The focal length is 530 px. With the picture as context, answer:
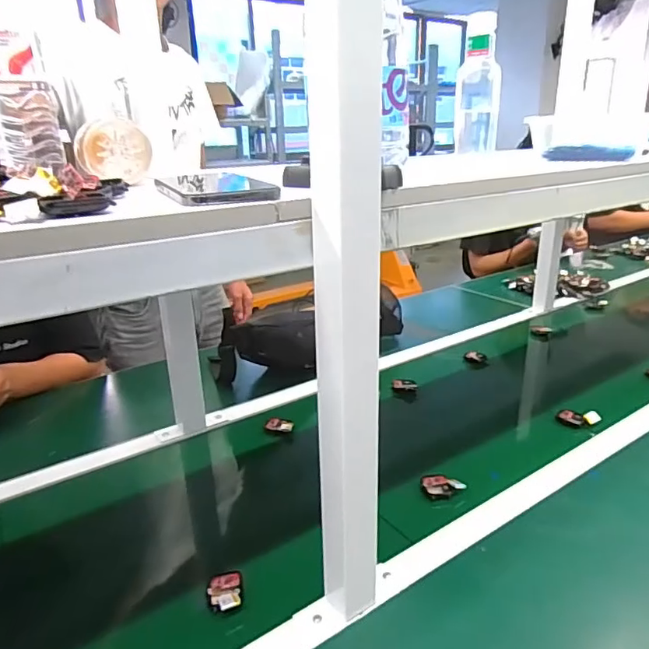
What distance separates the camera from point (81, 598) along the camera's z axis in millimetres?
818

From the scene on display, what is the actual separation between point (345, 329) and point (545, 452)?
51.2cm

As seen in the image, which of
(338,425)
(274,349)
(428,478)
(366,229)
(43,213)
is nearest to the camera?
(43,213)

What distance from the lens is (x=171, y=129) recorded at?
108.1 centimetres

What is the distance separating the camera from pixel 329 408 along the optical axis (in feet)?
1.502

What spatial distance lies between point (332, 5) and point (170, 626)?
1.843ft

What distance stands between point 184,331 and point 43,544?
1.167ft

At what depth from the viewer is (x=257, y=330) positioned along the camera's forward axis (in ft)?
3.028

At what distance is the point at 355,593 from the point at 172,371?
44.9cm

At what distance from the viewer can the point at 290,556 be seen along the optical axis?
57.8 cm

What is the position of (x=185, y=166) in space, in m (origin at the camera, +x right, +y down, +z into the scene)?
(-0.301, -0.340, 1.143)

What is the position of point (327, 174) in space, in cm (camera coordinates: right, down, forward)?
(0.2, -11.0, 38.8)

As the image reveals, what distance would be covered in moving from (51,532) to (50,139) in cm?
54.1

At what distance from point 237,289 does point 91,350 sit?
40.1cm

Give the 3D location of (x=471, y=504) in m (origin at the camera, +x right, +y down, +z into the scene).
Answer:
(0.190, 0.233, 0.676)

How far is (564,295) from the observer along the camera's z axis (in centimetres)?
139.5

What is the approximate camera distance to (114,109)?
0.997 m

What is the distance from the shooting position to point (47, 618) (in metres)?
0.777

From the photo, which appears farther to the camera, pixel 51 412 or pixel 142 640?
pixel 51 412

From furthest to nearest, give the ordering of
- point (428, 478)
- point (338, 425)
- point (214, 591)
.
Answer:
point (428, 478) → point (214, 591) → point (338, 425)

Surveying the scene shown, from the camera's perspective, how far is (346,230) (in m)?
0.392

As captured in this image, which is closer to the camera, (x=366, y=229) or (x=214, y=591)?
(x=366, y=229)

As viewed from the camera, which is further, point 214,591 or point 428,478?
point 428,478
